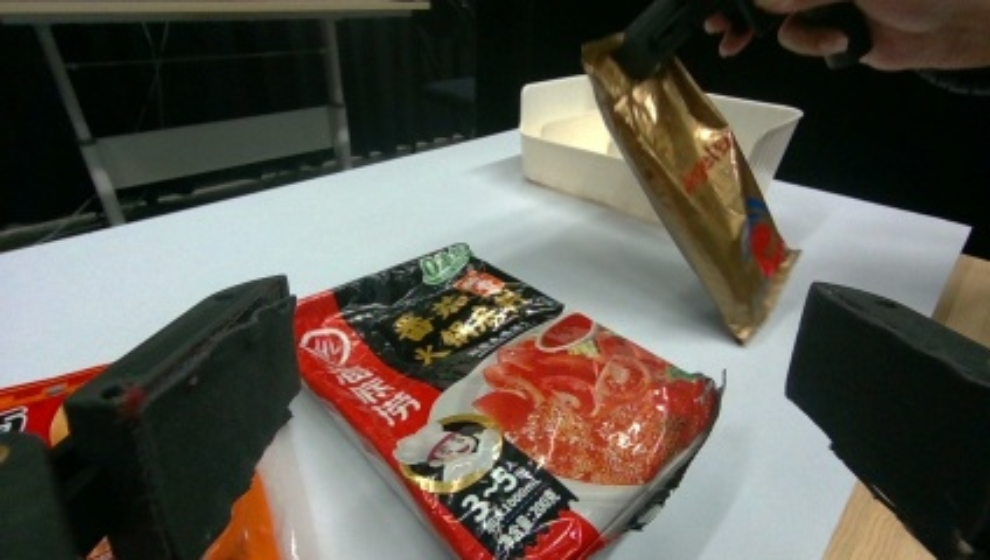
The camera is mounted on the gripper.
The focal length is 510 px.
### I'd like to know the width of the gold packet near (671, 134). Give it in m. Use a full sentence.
The gold packet near (671, 134) is roughly 0.061 m across.

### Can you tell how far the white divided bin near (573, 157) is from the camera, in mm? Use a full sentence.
The white divided bin near (573, 157) lies at roughly 472 mm from the camera.

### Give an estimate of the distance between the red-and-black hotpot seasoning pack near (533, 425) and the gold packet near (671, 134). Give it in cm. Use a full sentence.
The distance separating the red-and-black hotpot seasoning pack near (533, 425) and the gold packet near (671, 134) is roughly 18.5 cm.

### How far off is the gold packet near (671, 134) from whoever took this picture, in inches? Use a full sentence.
The gold packet near (671, 134) appears at a camera distance of 11.1 in.

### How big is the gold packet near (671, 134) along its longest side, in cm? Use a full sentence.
The span of the gold packet near (671, 134) along its longest direction is 18.7 cm.

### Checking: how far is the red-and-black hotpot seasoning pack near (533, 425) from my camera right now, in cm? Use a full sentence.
The red-and-black hotpot seasoning pack near (533, 425) sits 19.2 cm from the camera.

